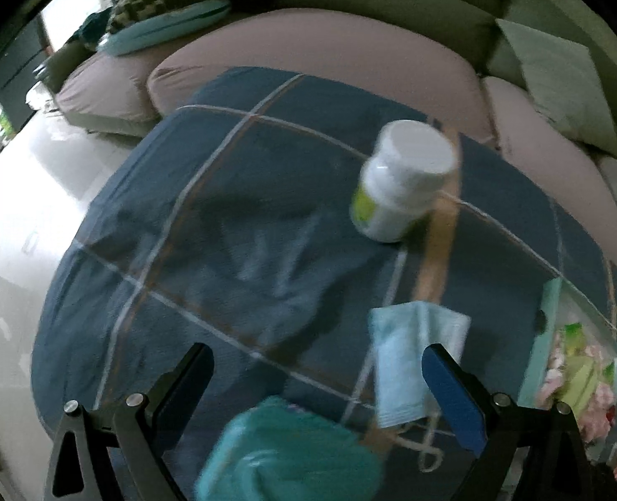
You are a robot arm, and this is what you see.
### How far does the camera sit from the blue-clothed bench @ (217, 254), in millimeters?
about 200 mm

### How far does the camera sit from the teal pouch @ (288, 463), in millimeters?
about 81 mm

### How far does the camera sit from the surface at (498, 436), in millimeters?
about 42 mm

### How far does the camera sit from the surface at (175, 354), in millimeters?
about 163 mm

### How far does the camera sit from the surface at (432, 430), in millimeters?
about 148 mm

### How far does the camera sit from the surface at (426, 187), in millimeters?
about 141 mm

